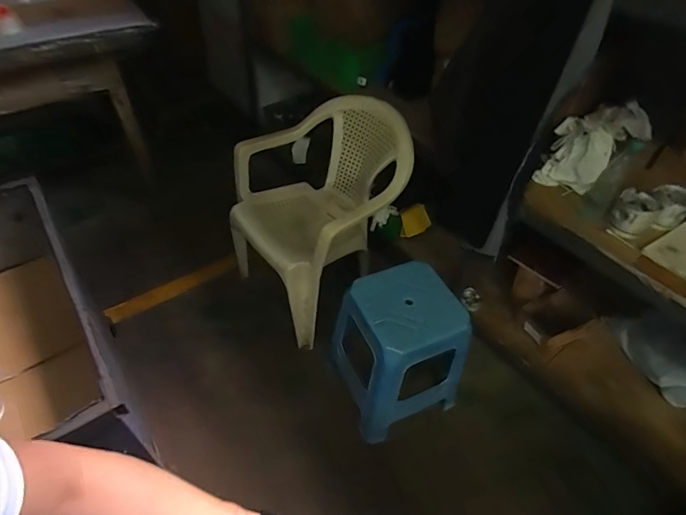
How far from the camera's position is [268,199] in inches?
60.89

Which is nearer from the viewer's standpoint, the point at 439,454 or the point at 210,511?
the point at 210,511

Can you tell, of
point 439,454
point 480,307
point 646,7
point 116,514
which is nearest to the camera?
point 116,514

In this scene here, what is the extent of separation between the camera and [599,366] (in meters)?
1.290

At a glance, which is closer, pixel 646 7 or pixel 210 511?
pixel 210 511

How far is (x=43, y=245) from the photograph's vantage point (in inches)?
47.68

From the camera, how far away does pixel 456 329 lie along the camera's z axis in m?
1.115

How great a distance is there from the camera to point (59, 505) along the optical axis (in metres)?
0.359

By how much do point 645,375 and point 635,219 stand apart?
0.539 metres

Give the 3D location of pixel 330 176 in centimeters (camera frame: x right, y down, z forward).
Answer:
(-4.7, -29.9, 153.9)

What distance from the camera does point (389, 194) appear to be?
1.270m

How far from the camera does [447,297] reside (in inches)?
46.00

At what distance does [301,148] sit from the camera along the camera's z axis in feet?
6.146

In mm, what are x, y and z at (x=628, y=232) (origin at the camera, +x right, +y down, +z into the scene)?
(700, -60, 1024)

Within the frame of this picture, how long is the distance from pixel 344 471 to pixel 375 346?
49.5 centimetres

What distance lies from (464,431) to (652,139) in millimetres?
1024

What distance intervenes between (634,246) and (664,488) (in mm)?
684

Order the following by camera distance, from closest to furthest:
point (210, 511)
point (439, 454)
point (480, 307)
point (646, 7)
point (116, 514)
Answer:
point (116, 514) → point (210, 511) → point (646, 7) → point (439, 454) → point (480, 307)

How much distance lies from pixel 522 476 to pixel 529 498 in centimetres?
5.7

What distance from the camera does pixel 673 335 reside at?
119.1 centimetres

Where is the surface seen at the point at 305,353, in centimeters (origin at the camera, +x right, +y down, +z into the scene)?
(-13.3, 33.8, 147.4)

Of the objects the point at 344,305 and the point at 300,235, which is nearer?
the point at 344,305

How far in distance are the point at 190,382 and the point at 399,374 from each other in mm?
728
